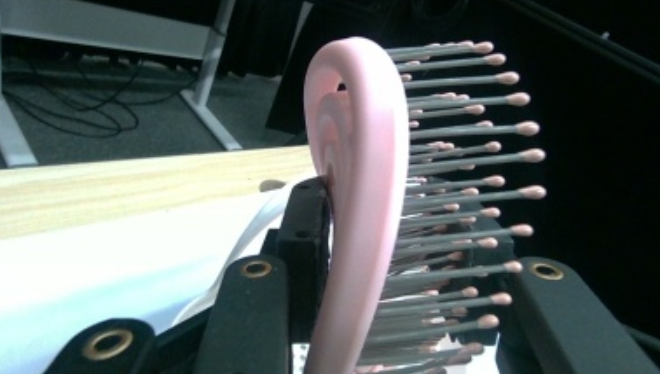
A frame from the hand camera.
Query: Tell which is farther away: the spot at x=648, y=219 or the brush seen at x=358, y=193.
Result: the spot at x=648, y=219
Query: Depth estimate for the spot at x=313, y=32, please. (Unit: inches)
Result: 58.5 in
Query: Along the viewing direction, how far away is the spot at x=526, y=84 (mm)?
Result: 1159 mm
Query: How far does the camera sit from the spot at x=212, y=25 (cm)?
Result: 163.1 cm
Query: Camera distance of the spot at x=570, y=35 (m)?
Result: 1.057 m
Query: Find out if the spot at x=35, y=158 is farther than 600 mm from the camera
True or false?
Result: true
